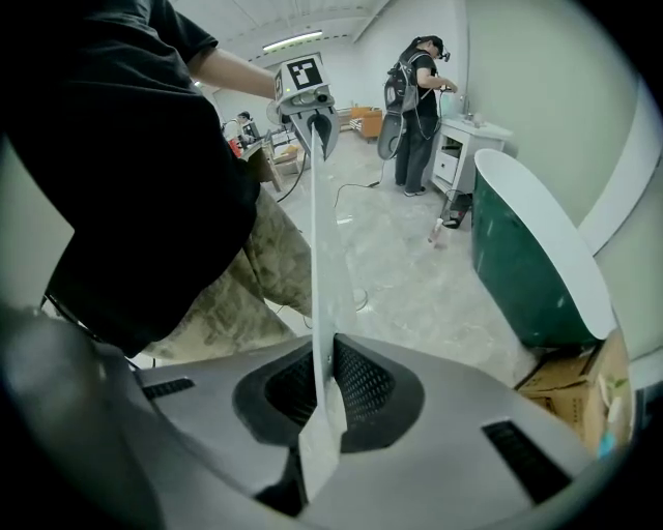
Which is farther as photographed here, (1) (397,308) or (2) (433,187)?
(2) (433,187)

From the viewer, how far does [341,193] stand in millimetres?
1790

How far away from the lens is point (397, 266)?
43.46 inches

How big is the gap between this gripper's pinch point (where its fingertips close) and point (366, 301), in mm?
950

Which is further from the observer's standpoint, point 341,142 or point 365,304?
point 341,142

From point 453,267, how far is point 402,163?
46.84 inches

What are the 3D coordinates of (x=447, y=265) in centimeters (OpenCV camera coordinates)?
(83.8, 4.1, 102.2)

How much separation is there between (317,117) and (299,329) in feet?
3.56

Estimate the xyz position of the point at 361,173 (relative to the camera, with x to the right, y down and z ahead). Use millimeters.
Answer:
(375, -1209, 2014)

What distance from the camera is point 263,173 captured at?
1.87 metres

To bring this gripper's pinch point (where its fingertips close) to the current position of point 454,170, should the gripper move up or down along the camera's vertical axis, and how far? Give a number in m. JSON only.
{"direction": "up", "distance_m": 0.815}

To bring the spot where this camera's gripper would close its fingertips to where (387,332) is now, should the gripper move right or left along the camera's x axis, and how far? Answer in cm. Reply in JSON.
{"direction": "right", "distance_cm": 33.0}

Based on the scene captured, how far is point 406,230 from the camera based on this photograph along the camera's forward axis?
1.28 meters

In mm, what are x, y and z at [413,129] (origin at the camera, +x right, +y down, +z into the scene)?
(697, -1139, 1051)

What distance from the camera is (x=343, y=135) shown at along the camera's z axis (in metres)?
3.52

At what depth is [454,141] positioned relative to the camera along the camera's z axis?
3.383 ft

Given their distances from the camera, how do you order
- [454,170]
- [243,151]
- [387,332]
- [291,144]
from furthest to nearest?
[291,144] → [243,151] → [454,170] → [387,332]

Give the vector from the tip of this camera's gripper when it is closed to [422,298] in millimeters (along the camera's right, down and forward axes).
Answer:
(583, 200, 829)

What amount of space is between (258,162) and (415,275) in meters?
2.19

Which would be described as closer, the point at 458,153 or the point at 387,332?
the point at 387,332

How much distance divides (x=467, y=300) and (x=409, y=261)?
49.4 centimetres

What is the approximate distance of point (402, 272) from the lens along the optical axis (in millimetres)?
1067

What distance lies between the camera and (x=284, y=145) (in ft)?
8.74

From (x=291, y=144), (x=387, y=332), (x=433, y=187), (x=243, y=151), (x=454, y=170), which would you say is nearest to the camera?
(x=387, y=332)

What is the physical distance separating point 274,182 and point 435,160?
6.511 feet

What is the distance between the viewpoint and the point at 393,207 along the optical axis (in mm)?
1481

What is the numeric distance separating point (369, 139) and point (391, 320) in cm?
358.8
